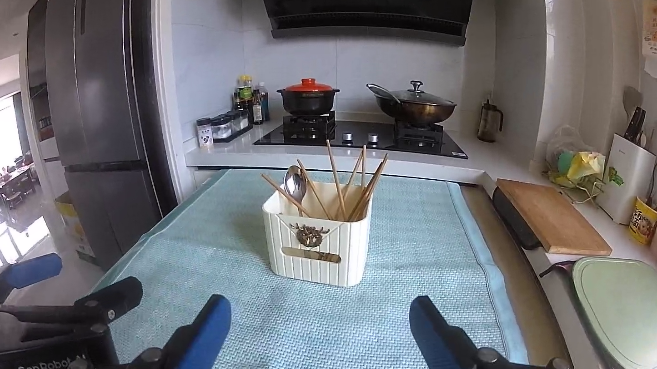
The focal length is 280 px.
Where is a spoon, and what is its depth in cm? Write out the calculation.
Location: (296, 186)
Edges: (291, 196), (300, 169)
Size in the image = sqrt((300 - 291)**2 + (196 - 169)**2) = 28 px
True size ~ 5.1 cm
Distance from the camera = focal length * true size / size in the image = 280 * 5.1 / 28 = 51.0 cm
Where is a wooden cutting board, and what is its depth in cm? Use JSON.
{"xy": [556, 223], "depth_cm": 43.7}
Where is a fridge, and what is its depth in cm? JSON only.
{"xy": [109, 153], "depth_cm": 93.7}
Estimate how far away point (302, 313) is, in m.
0.394
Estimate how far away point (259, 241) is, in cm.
55.9
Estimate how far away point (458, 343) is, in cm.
8.0
